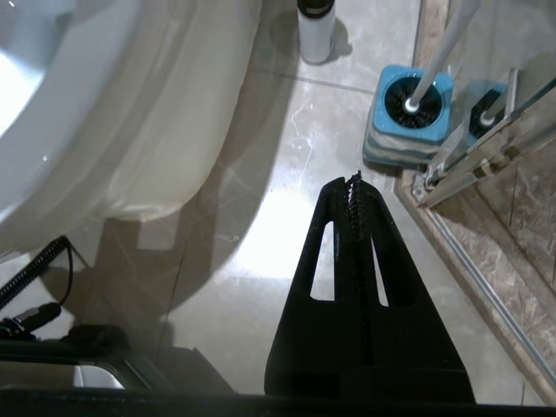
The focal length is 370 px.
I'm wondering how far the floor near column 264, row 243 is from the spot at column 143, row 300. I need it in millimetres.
Around 211 millimetres.
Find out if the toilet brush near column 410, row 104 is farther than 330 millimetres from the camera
Yes
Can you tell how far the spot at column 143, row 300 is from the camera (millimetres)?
That's 616 millimetres.
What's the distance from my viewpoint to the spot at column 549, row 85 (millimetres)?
258 millimetres, roughly.
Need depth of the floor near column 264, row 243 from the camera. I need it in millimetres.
It's roughly 615 millimetres from the lens.
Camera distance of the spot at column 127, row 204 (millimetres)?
About 530 millimetres from the camera.
